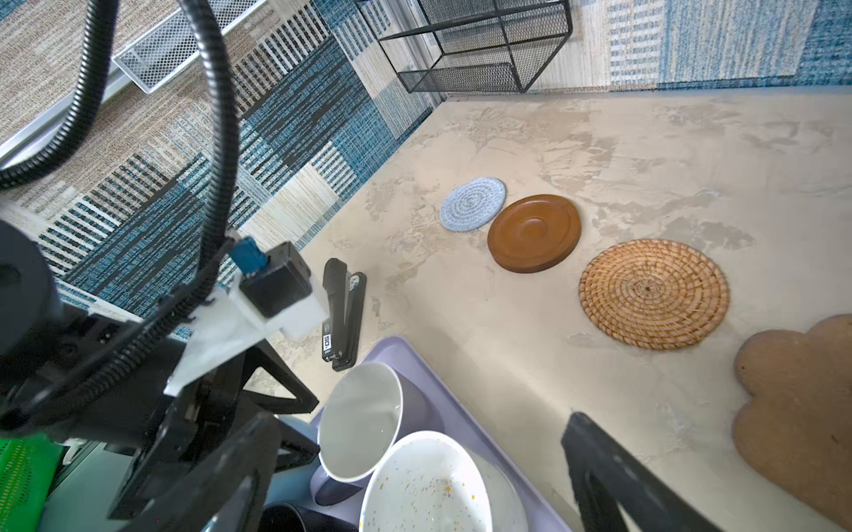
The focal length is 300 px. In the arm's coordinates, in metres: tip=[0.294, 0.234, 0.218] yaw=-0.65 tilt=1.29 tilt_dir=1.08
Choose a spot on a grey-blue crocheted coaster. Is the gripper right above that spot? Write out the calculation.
Grey-blue crocheted coaster: pixel (475, 200)
Going straight down, the gripper lands at: (547, 513)
Gap right in the picture ≈ 0.000 m
Gap up in the picture ≈ 0.355 m
Picture right, in the arm's axes = (cos(yaw), sin(yaw)) = (cos(-0.65), sin(-0.65)) = (0.796, -0.605)
Picture up, in the arm's axes = (-sin(yaw), cos(yaw)) = (0.605, 0.796)
Move = gap right × picture right + gap up × picture up = 0.000 × (0.796, -0.605) + 0.355 × (0.605, 0.796) = (0.215, 0.283) m
Target = tip + move = (0.294, 0.234) + (0.215, 0.283) = (0.509, 0.517) m
Length of the move = √(0.215² + 0.283²) = 0.355 m
Lined up (within 0.02 m)? 0.355 ≥ 0.02, so no
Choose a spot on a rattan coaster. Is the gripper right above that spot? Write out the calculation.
Rattan coaster: pixel (652, 287)
Going straight down, the gripper lands at: (547, 513)
Gap right in the picture ≈ 0.137 m
Gap up in the picture ≈ 0.143 m
Picture right, in the arm's axes = (cos(yaw), sin(yaw)) = (cos(-0.65), sin(-0.65)) = (0.796, -0.605)
Picture up, in the arm's axes = (-sin(yaw), cos(yaw)) = (0.605, 0.796)
Move = gap right × picture right + gap up × picture up = 0.137 × (0.796, -0.605) + 0.143 × (0.605, 0.796) = (0.196, 0.031) m
Target = tip + move = (0.294, 0.234) + (0.196, 0.031) = (0.490, 0.265) m
Length of the move = √(0.196² + 0.031²) = 0.198 m
Lined up (within 0.02 m)? 0.198 ≥ 0.02, so no
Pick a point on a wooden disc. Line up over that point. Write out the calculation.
Wooden disc: pixel (534, 233)
Going straight down, the gripper lands at: (547, 513)
Gap right in the picture ≈ 0.061 m (as if seen from straight overhead; perspective puts the point's pixel left of the landing spot)
Gap up in the picture ≈ 0.251 m
Picture right, in the arm's axes = (cos(yaw), sin(yaw)) = (cos(-0.65), sin(-0.65)) = (0.796, -0.605)
Picture up, in the arm's axes = (-sin(yaw), cos(yaw)) = (0.605, 0.796)
Move = gap right × picture right + gap up × picture up = 0.061 × (0.796, -0.605) + 0.251 × (0.605, 0.796) = (0.200, 0.163) m
Target = tip + move = (0.294, 0.234) + (0.200, 0.163) = (0.494, 0.397) m
Length of the move = √(0.200² + 0.163²) = 0.258 m
Already lined up (within 0.02 m)? 0.258 ≥ 0.02, so no
